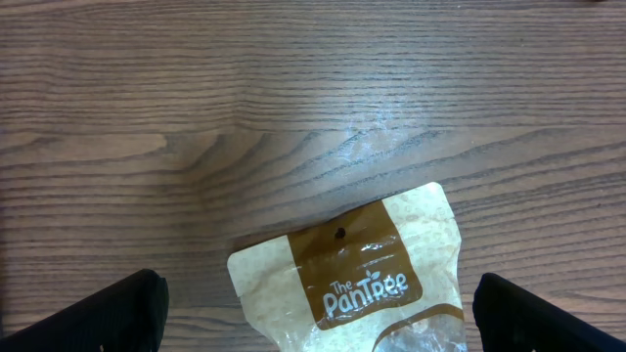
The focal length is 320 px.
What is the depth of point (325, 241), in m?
0.211
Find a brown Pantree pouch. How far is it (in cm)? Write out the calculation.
Pixel: (346, 286)
Endpoints: (258, 330), (455, 264)
Span in pixels = sqrt((455 - 258)**2 + (330 - 264)**2) = 208 px
Actual span ~ 13.9 cm
Distance from the camera = focal length * actual span / span in pixels = 320 * 13.9 / 208 = 21.4 cm
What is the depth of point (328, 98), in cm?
21.6
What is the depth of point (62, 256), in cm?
21.8
